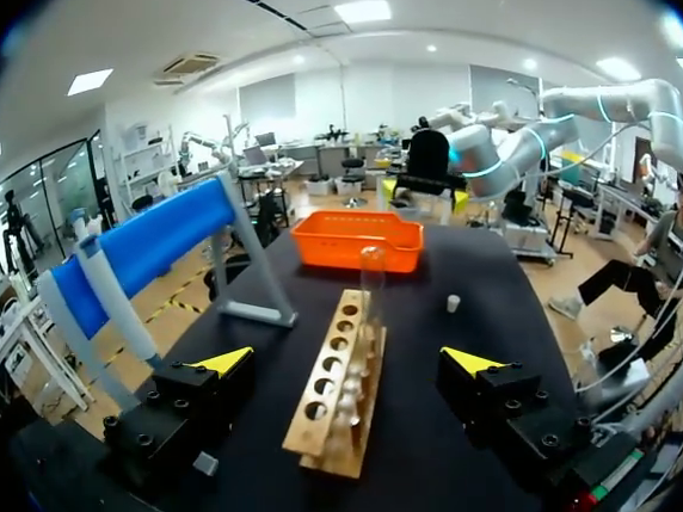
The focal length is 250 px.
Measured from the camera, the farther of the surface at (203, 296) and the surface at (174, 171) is the surface at (174, 171).
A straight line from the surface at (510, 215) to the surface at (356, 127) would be 3.88 m long.
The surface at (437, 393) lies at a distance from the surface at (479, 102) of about 5.48 m.
